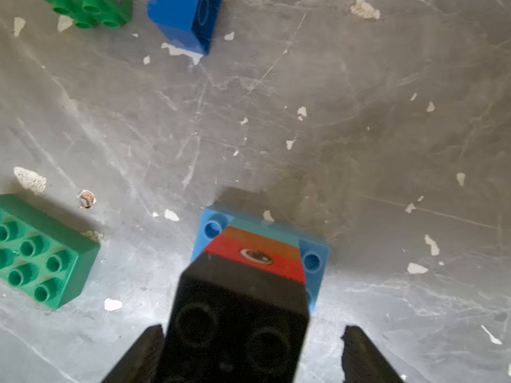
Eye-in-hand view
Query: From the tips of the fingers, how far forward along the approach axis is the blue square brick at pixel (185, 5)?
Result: roughly 9.3 cm
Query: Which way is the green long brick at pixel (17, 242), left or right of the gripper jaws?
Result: left
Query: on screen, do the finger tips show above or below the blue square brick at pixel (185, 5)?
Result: below
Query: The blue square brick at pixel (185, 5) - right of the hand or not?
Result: no
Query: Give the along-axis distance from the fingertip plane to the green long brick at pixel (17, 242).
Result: roughly 6.4 cm
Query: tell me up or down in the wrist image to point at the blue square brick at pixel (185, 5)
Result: up
